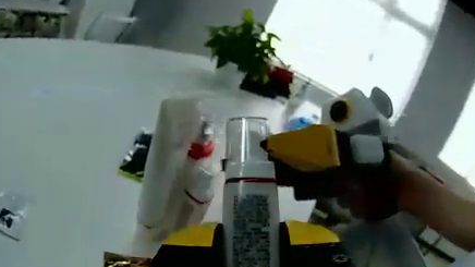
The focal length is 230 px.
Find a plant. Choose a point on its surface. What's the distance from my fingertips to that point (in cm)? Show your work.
Where the fingertips would meet: pixel (238, 213), depth ≈ 12.4 cm
Plant: pixel (245, 44), depth ≈ 100.7 cm
Ahead = object depth − fingertip depth = 100.7 − 12.4 = 88.3 cm
Right of the fingertips ≈ 1.4 cm
Down from the fingertips ≈ -41.6 cm
Total distance = √(ahead² + right² + down²) = √(88.3² + 1.4² + (-41.6)²) = 97.6 cm
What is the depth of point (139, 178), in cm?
33.4
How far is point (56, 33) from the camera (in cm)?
198.7
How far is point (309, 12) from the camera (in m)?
2.167
